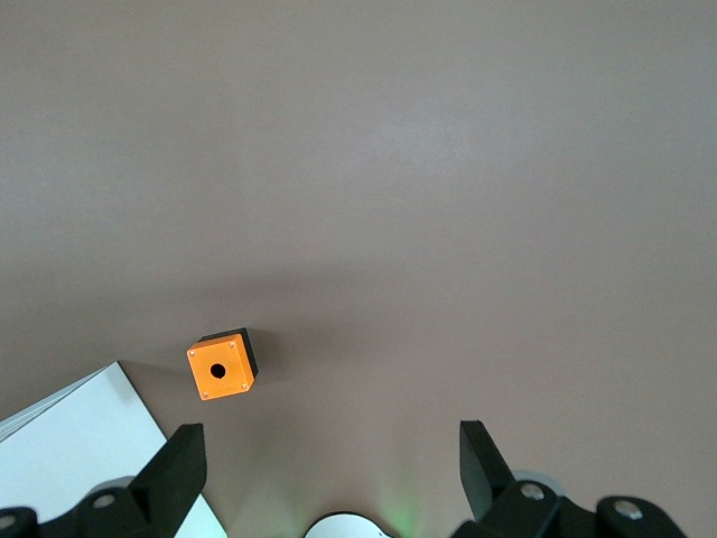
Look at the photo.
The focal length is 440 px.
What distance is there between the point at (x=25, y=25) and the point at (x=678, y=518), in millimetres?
Straight line: 1257mm.
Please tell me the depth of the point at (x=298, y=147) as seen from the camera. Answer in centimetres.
62.2cm, roughly.
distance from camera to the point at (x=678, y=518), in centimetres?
Looks like 72.8cm.
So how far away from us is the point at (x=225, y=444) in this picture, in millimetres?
Its depth is about 705mm.
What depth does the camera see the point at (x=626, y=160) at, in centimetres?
Maybe 62.4cm.
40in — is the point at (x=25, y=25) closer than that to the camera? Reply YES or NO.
YES
